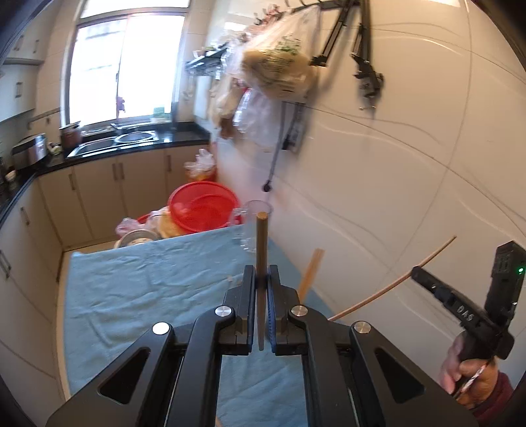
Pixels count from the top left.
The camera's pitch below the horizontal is 33°.
